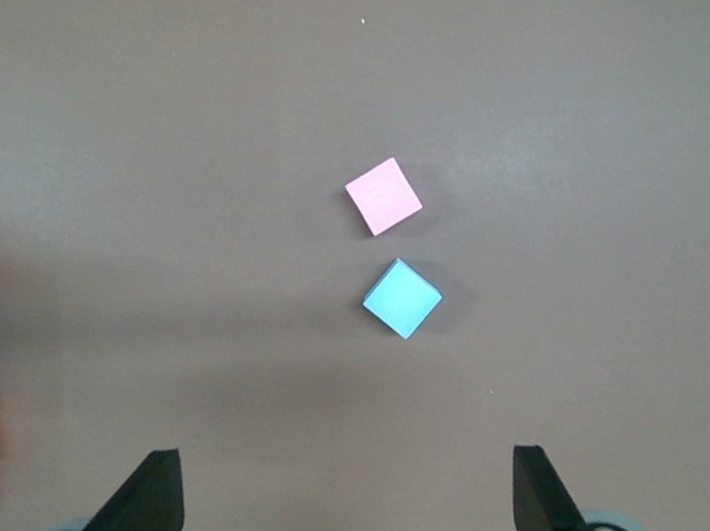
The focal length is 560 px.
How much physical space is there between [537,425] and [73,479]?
564 millimetres

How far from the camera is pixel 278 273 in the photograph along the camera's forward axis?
661mm

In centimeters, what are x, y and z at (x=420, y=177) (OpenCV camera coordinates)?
(7.5, -10.0, 63.8)

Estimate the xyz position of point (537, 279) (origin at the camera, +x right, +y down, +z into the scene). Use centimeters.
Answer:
(21.1, 1.6, 63.6)

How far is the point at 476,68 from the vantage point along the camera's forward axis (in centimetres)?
62.1

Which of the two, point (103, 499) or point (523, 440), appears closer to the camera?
point (523, 440)

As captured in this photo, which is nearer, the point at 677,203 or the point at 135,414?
the point at 677,203

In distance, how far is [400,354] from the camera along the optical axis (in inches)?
25.89

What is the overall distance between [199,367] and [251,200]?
20.8 cm

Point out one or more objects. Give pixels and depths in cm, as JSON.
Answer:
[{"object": "loose blue block", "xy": [400, 299], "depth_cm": 59.4}, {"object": "loose pink block", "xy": [382, 198], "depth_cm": 58.6}]

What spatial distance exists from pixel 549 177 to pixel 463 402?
27.9 centimetres

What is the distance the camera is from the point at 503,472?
0.659 m

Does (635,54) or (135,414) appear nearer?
(635,54)

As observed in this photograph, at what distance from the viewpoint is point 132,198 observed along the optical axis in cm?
66.7

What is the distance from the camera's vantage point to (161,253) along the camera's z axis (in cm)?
67.0

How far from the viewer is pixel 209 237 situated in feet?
2.178

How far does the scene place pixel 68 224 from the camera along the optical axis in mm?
676

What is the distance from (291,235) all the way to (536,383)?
33.3cm
